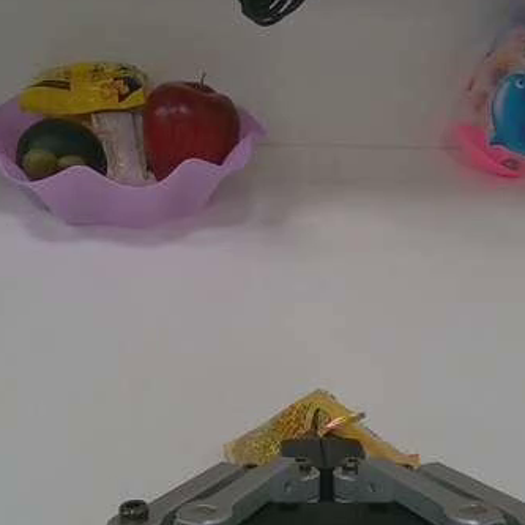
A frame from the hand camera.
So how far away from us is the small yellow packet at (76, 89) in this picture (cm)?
The distance from the camera to the small yellow packet at (76, 89) is 46.5 cm.
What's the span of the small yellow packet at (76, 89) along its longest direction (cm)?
The maximum extent of the small yellow packet at (76, 89) is roughly 9.2 cm.
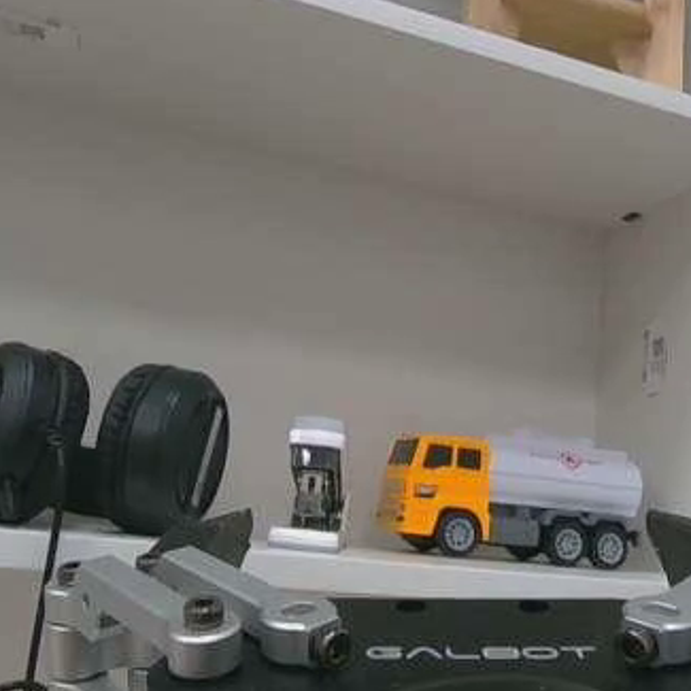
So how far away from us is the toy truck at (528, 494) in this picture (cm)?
The distance from the camera to the toy truck at (528, 494) is 61.3 cm.
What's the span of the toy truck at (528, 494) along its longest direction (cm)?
The maximum extent of the toy truck at (528, 494) is roughly 19.9 cm.
